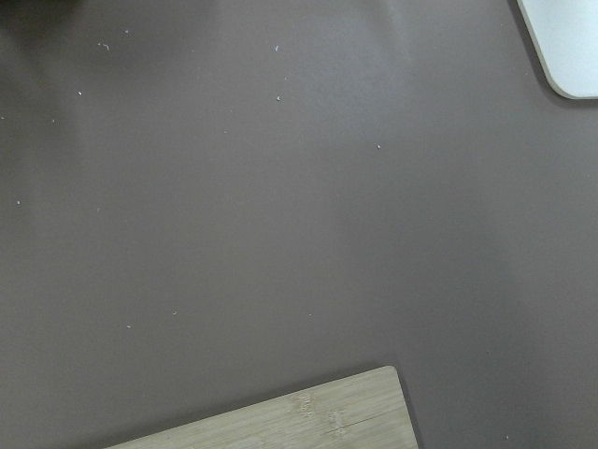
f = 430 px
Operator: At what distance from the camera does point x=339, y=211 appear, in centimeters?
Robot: 42.1 centimeters
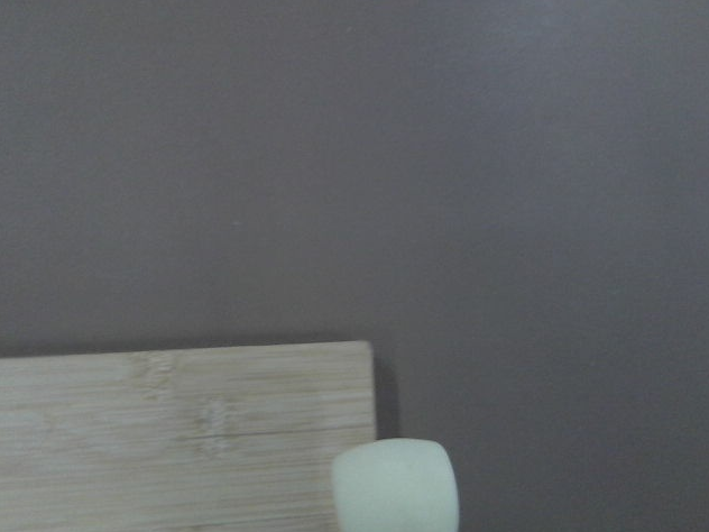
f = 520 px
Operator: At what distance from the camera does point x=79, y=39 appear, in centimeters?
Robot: 26.1 centimeters
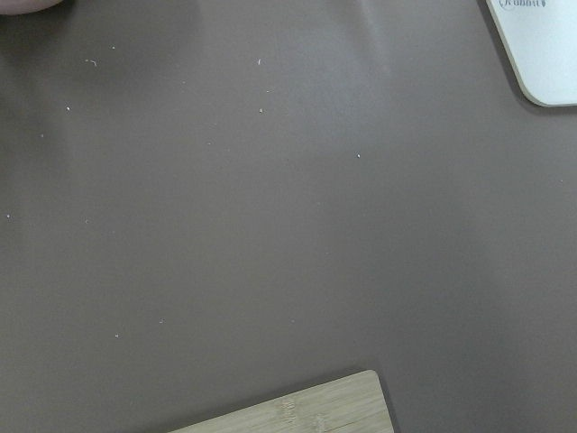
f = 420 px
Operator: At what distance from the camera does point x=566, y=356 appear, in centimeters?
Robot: 44.0 centimeters
